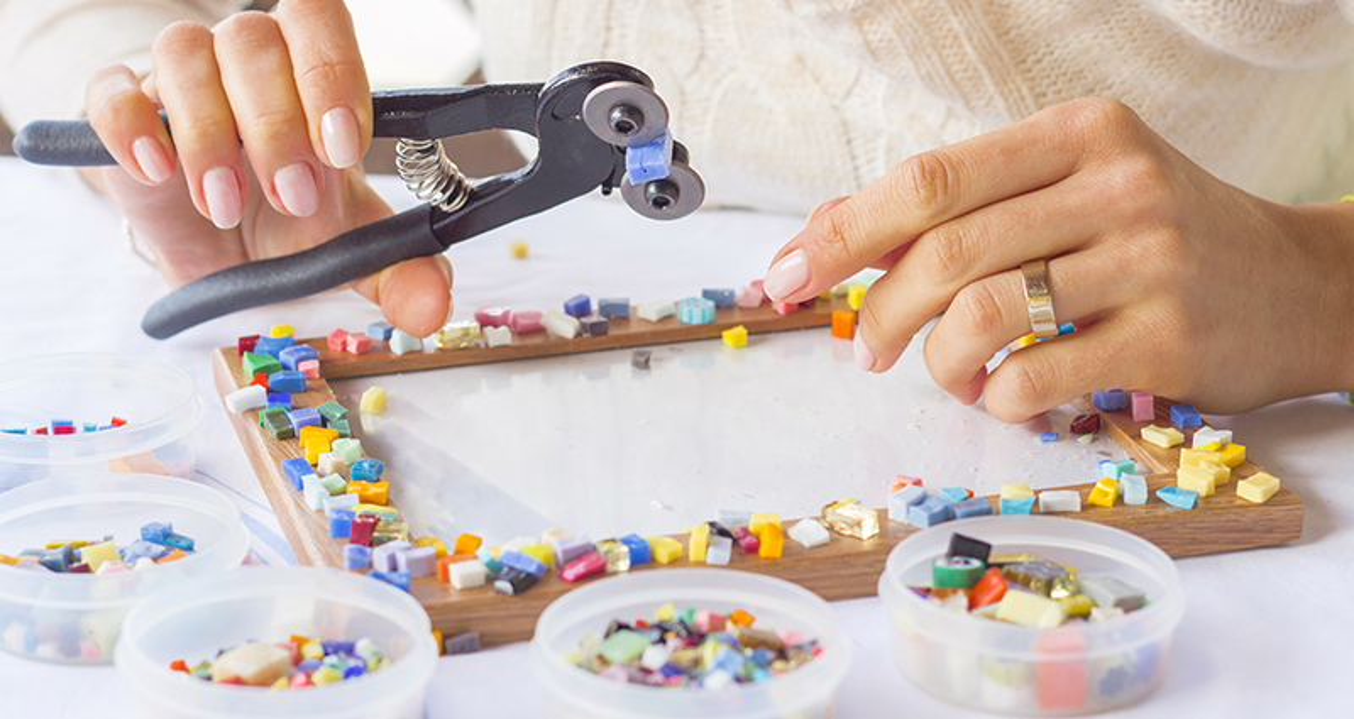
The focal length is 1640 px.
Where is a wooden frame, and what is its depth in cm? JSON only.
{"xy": [796, 560], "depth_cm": 41.4}
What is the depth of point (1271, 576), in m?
0.426
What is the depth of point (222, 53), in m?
0.512
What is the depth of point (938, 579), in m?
0.396
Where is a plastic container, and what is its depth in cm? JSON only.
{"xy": [1021, 648], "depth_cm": 36.6}
